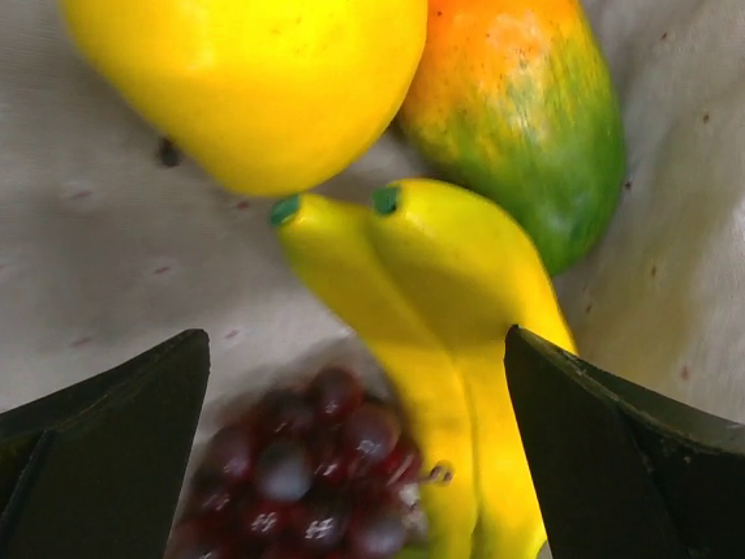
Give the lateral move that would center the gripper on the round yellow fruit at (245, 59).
Left: 19 mm
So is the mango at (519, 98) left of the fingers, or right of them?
Right
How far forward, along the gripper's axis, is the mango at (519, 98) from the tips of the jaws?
40 mm
